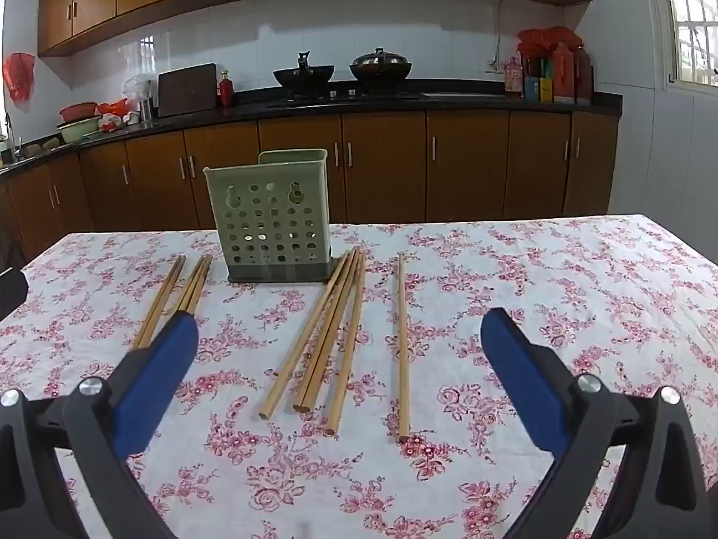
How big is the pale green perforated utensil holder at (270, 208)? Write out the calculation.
Physical size ≈ 15.3 cm
Opposite edges: (265, 151), (271, 281)
Size in pixels = √((271 − 265)² + (281 − 151)²) = 130 px
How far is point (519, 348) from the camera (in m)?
0.083
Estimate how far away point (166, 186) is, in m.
1.562
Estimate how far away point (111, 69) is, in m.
1.844
